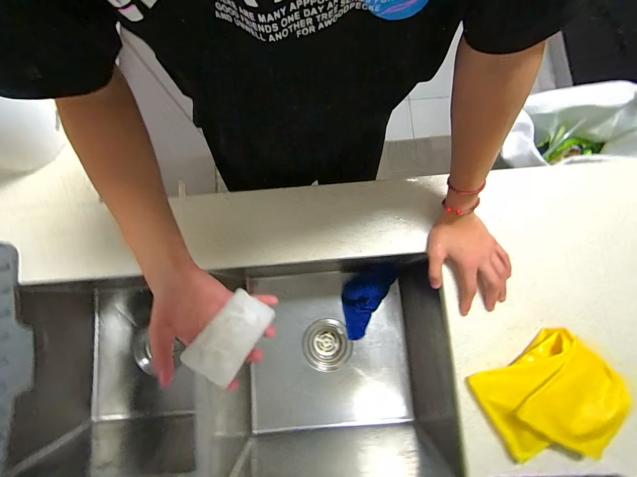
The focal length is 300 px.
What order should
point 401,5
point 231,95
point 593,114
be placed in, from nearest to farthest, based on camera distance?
1. point 401,5
2. point 231,95
3. point 593,114

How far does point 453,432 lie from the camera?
18.60 inches

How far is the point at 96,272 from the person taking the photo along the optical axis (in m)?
0.486

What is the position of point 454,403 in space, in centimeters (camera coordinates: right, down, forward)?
(20.5, 24.8, 45.4)

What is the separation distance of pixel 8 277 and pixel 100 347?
0.252 m

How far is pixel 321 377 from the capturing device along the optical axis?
65.6 centimetres

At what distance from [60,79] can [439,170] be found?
1.274m

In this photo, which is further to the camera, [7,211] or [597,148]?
[597,148]

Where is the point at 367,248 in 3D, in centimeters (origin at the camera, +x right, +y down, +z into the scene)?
(7.8, 1.6, 47.4)

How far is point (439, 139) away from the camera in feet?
4.297

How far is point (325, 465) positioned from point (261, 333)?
0.402 metres

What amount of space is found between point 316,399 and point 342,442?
92 mm

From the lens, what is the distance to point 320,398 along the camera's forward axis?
0.647m

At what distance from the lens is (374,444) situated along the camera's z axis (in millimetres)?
589

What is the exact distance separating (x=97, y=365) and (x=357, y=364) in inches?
21.86

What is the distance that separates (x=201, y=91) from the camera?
0.377m

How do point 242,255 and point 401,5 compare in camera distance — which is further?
point 242,255

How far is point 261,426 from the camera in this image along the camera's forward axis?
0.623 m

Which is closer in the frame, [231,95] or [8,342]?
[231,95]

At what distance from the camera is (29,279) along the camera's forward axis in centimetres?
47.1

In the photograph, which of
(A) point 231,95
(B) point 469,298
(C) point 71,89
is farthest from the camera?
(B) point 469,298

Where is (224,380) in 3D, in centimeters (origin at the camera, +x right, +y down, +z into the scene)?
(-9.9, 15.0, 31.7)

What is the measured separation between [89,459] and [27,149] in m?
0.582
